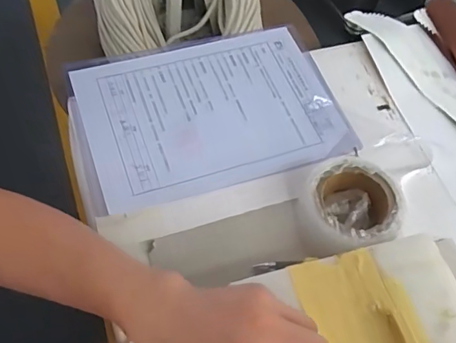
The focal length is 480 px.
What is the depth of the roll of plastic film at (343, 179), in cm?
50.2
